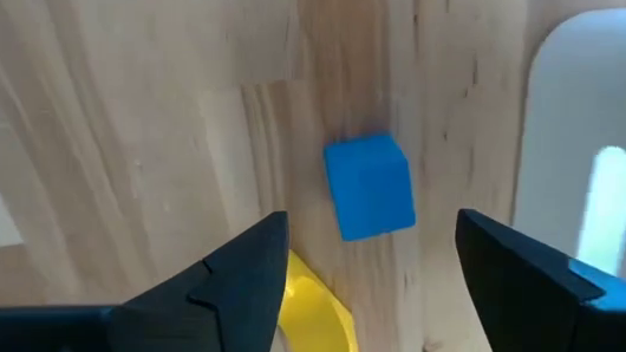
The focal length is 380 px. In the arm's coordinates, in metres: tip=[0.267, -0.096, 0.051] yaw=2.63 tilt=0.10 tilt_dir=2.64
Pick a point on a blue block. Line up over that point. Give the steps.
Blue block: pixel (365, 161)
Going straight down, the gripper lands at: (358, 180)
Error right in the picture ≈ 0.004 m
Error up in the picture ≈ 0.005 m
Picture right, in the arm's axes = (cos(yaw), sin(yaw)) = (cos(2.63), sin(2.63)) = (-0.872, 0.490)
Picture up, in the arm's axes = (-sin(yaw), cos(yaw)) = (-0.490, -0.872)
Move = error right × picture right + error up × picture up = 0.004 × (-0.872, 0.490) + 0.005 × (-0.490, -0.872) = (-0.006, -0.002) m
Target = tip + move = (0.267, -0.096) + (-0.006, -0.002) = (0.261, -0.098) m
Length of the move = √((-0.006)² + (-0.002)²) = 0.006 m
Lined up before the move (within 0.02 m)? 0.006 < 0.02, so yes
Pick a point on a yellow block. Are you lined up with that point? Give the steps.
Yellow block: pixel (315, 319)
Going straight down, the gripper lands at: (358, 180)
Error right in the picture ≈ -0.017 m
Error up in the picture ≈ -0.075 m
Picture right, in the arm's axes = (cos(yaw), sin(yaw)) = (cos(2.63), sin(2.63)) = (-0.872, 0.490)
Picture up, in the arm's axes = (-sin(yaw), cos(yaw)) = (-0.490, -0.872)
Move = error right × picture right + error up × picture up = -0.017 × (-0.872, 0.490) + (-0.075) × (-0.490, -0.872) = (0.052, 0.057) m
Target = tip + move = (0.267, -0.096) + (0.052, 0.057) = (0.319, -0.039) m
Length of the move = √(0.052² + 0.057²) = 0.077 m
Lined up (within 0.02 m)? 0.077 ≥ 0.02, so no
